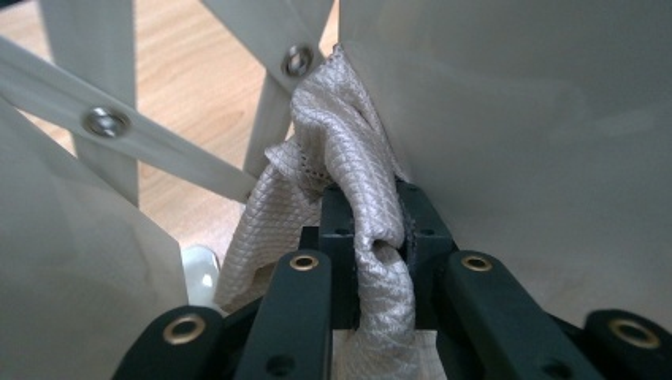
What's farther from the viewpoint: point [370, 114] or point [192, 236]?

point [192, 236]

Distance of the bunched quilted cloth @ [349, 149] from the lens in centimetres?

8.8 cm

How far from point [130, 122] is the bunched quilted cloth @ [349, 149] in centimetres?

5.5 cm

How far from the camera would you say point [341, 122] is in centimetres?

9.1 cm

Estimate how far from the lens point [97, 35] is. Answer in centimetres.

6.6 cm

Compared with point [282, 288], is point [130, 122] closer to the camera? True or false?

false

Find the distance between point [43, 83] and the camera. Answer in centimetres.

7.0 cm

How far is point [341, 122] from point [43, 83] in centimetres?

6.5 cm

